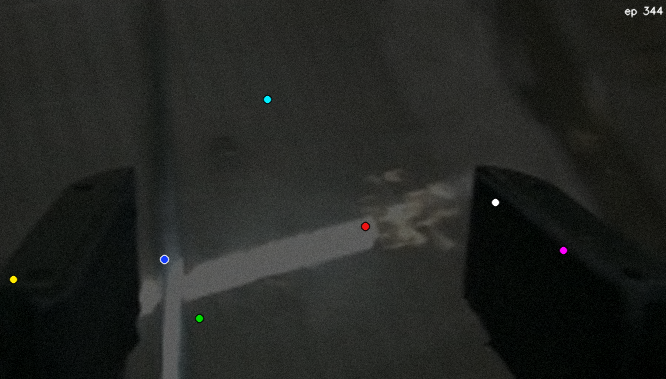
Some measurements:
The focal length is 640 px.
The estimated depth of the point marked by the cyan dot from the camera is 22.9 cm.
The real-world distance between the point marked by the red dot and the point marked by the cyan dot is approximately 5.7 cm.
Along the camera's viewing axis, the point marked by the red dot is 22.0 cm out.
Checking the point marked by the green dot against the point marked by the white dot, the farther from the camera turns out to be the point marked by the green dot.
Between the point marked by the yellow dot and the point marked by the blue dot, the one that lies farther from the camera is the point marked by the blue dot.
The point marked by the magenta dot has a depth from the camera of 8.3 cm.
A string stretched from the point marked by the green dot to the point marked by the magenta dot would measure 13.2 cm.
